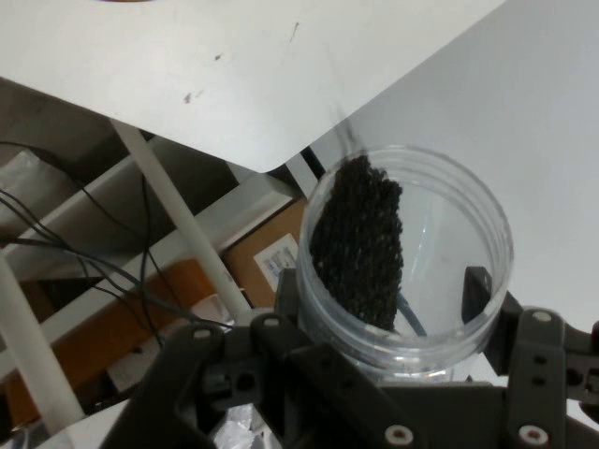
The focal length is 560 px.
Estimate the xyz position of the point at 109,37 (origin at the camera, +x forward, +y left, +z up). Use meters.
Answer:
(0.342, 0.114, 0.112)

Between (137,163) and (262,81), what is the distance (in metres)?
0.715

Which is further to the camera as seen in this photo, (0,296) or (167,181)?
(167,181)

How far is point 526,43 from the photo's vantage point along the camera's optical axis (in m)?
0.897

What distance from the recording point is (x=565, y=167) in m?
0.907

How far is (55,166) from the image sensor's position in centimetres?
140.8

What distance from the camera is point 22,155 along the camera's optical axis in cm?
131.2

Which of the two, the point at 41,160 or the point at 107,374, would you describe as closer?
the point at 107,374

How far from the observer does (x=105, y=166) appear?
5.059 ft

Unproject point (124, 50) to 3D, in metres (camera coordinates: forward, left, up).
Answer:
(0.360, 0.111, 0.110)

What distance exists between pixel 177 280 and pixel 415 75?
23.83 inches

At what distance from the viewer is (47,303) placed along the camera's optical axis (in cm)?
158.1

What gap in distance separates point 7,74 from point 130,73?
3.21 inches

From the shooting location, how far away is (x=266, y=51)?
1.503 ft

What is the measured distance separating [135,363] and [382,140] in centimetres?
67.6

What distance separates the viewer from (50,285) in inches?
62.85

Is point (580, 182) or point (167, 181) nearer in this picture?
point (580, 182)
